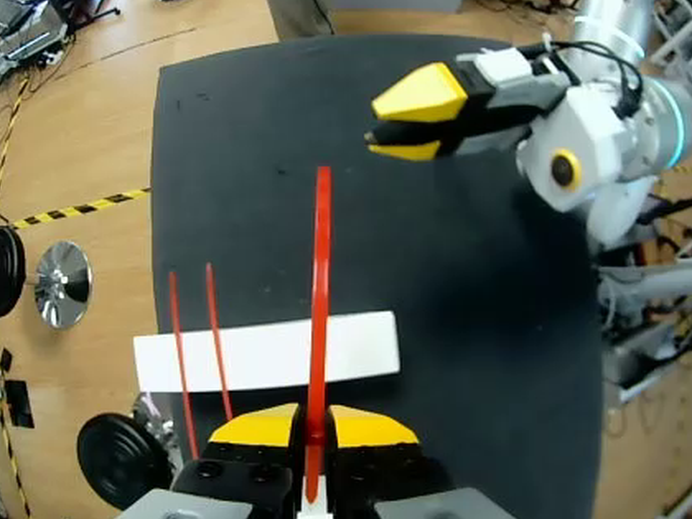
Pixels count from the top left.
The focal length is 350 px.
The spot at pixel <369, 420> is how far from the camera? A rough figure will do.
Answer:
0.09 m
The spot at pixel <488, 114> is how far from the camera? A rough figure will do.
Answer:
0.19 m
The spot at pixel <137, 358> is how far from the camera? A rough figure will do.
Answer:
0.32 m
The spot at pixel <102, 516> is how far from the camera? A rough figure will do.
Answer:
0.98 m
The spot at pixel <295, 195> is how far from the camera? A rough figure will do.
Answer:
0.47 m
The spot at pixel <462, 287> is how far from the camera? A rough figure will do.
Answer:
0.47 m
